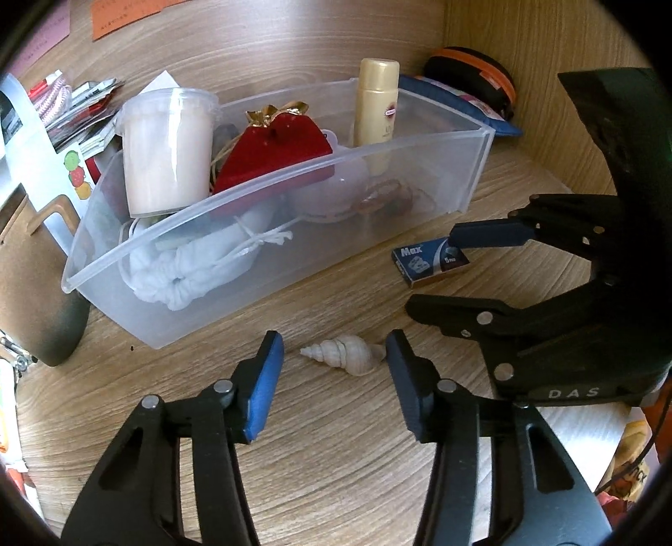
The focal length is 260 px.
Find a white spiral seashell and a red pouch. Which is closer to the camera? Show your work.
White spiral seashell: at (348, 354), depth: about 11.6 cm
Red pouch: at (276, 147), depth: about 13.8 cm
Comparison: 11.6 < 13.8
Answer: white spiral seashell
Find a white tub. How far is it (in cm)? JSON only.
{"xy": [167, 147], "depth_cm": 9.9}
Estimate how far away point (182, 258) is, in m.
0.09
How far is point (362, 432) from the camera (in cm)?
10.1
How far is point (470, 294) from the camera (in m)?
0.15
